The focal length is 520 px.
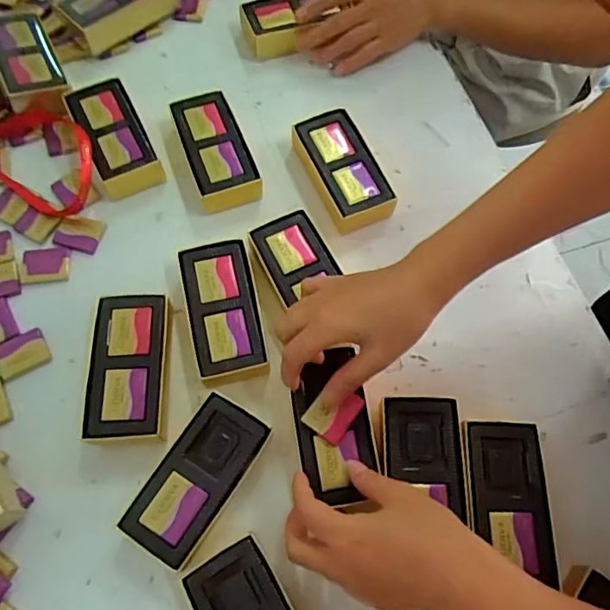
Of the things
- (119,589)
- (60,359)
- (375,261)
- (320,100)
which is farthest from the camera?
(320,100)

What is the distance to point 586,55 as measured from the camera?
597 millimetres

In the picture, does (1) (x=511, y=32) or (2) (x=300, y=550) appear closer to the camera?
(2) (x=300, y=550)

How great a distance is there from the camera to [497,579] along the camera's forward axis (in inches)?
10.87

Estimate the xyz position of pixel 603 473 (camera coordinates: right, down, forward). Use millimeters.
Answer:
(237, 134, 412)

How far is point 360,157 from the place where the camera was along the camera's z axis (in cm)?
48.3

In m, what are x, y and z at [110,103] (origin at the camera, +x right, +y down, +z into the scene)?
(-0.186, -0.193, 0.498)

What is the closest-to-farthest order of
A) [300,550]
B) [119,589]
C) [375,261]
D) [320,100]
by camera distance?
[300,550] → [119,589] → [375,261] → [320,100]

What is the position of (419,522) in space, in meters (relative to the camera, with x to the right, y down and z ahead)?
(0.068, 0.129, 0.308)

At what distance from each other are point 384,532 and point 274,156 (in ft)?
1.164

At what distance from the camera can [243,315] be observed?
0.418m

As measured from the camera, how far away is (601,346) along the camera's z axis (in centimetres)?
45.0

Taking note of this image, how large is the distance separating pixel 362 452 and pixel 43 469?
0.792 ft

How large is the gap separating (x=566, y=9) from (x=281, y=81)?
316 millimetres

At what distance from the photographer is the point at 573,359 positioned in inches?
17.48

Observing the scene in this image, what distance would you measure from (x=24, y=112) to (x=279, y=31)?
26.5cm

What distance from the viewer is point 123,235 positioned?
0.473 metres

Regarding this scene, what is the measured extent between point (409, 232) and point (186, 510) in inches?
11.88

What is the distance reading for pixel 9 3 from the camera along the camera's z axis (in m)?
0.571

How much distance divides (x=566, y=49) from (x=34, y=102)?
1.883ft

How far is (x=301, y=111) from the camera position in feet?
1.747

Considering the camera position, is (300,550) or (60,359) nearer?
(300,550)

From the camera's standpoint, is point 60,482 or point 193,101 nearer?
point 60,482
